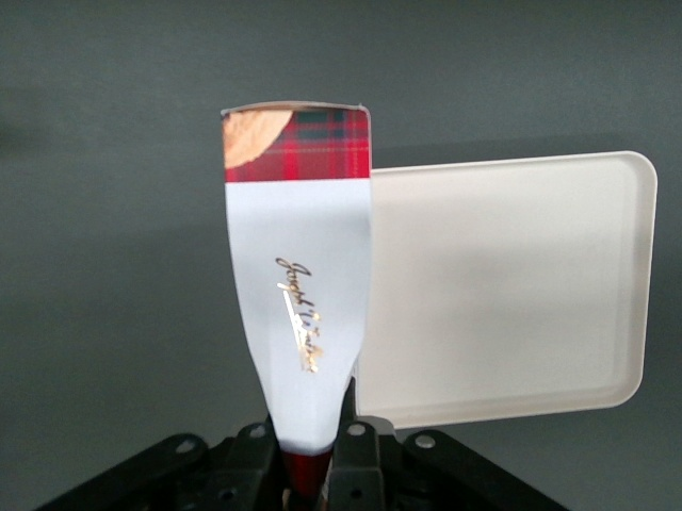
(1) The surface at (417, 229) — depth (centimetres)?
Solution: 40.2
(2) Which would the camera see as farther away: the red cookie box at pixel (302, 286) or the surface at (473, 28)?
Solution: surface at (473, 28)
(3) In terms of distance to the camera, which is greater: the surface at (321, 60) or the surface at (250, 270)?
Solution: surface at (321, 60)
